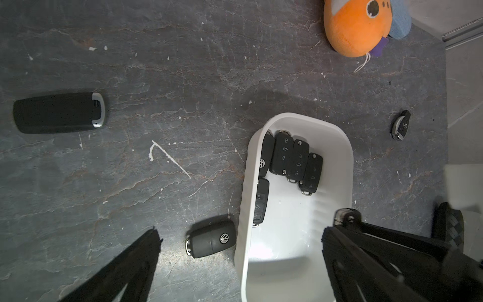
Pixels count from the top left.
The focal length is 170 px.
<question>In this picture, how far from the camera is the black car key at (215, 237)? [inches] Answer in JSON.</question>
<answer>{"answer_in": 9.0}</answer>
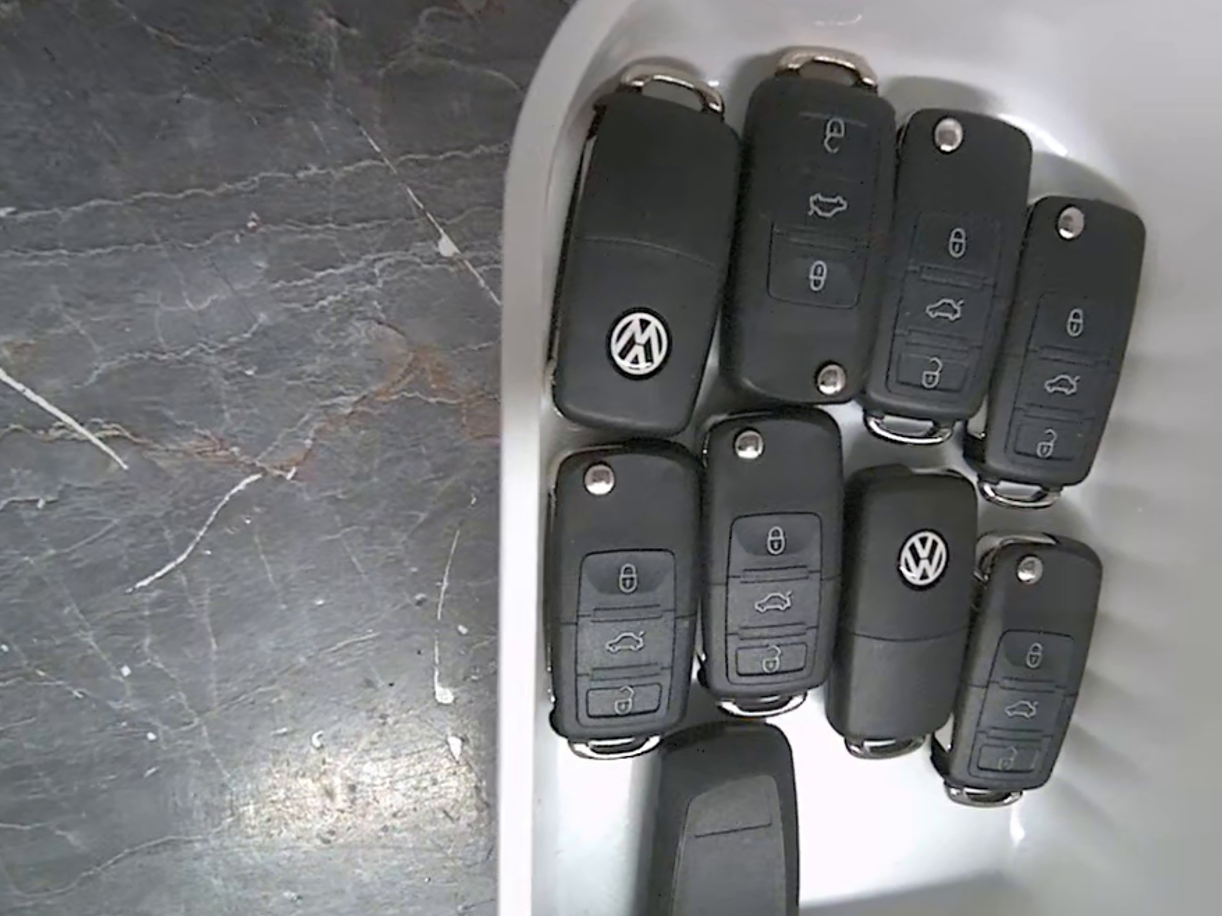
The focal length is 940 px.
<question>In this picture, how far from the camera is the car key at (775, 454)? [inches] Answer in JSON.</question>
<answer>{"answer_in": 8.0}</answer>
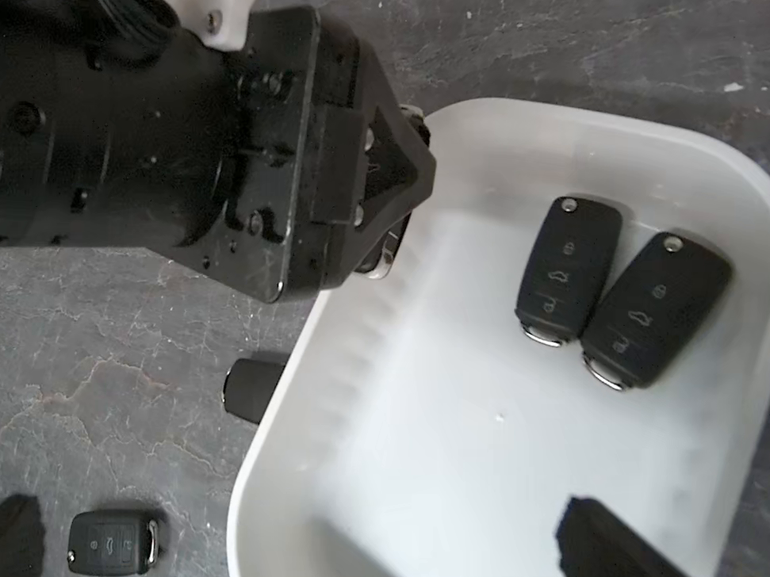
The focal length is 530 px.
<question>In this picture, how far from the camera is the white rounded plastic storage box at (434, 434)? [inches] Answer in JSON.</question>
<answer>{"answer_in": 10.6}</answer>
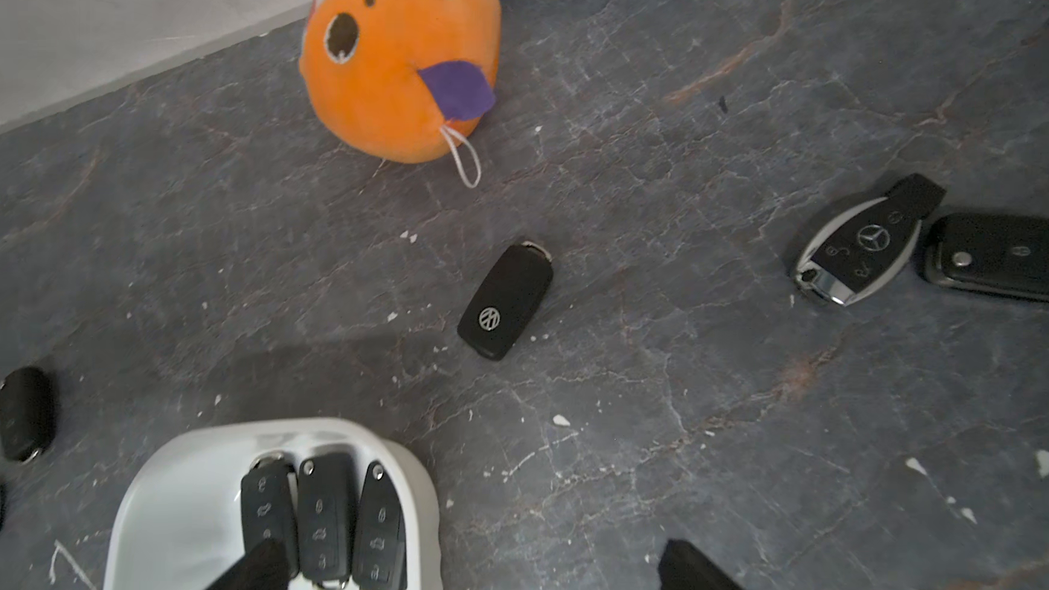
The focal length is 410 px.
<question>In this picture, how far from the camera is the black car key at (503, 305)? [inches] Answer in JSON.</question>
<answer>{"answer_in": 9.2}</answer>
